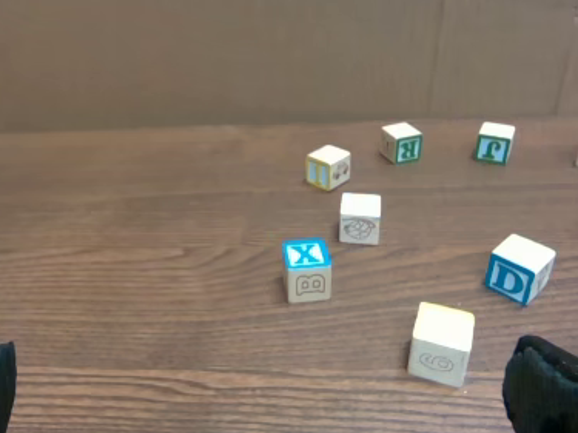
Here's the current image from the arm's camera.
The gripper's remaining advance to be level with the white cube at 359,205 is 270 mm.
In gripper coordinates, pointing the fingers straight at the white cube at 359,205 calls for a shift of 92 mm right and 112 mm down.
